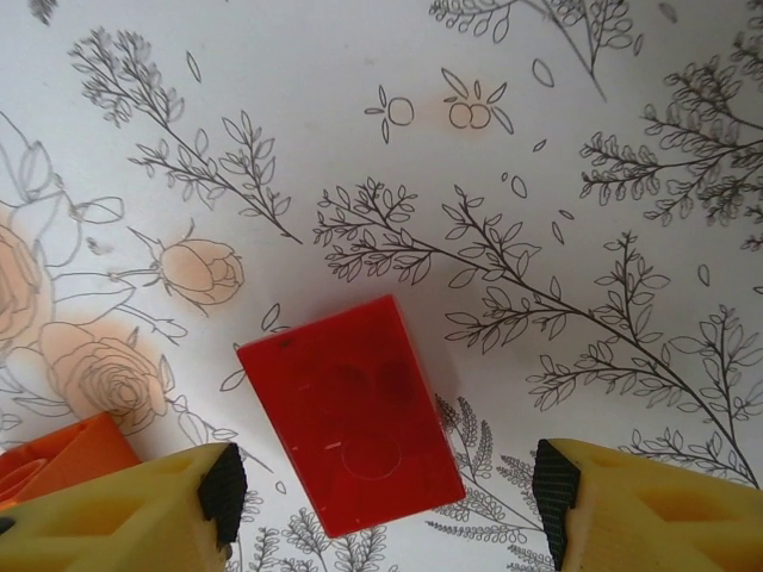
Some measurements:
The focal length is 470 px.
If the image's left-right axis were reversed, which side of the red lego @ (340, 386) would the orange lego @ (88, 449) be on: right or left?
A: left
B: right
B
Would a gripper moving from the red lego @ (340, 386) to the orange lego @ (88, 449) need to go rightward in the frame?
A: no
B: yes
A
